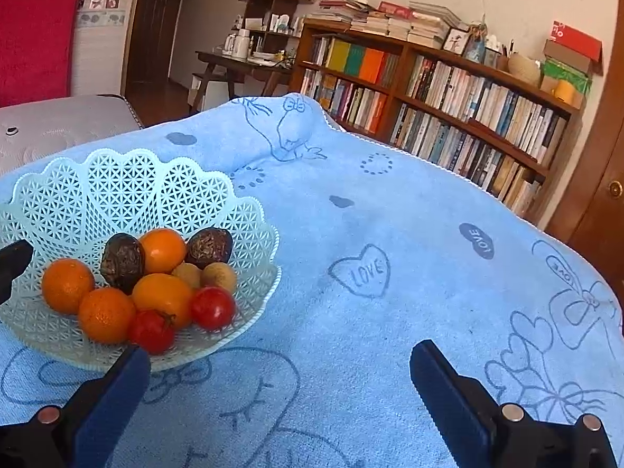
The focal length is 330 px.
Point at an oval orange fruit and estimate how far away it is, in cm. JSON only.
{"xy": [67, 279], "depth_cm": 17.6}
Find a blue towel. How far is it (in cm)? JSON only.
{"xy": [290, 450], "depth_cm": 16.4}
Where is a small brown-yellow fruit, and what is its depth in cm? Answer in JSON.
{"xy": [217, 274], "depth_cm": 22.0}
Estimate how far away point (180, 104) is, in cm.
343.7
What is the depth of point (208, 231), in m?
0.250
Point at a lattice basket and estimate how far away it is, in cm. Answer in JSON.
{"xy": [67, 210], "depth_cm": 23.7}
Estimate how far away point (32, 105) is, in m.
1.598
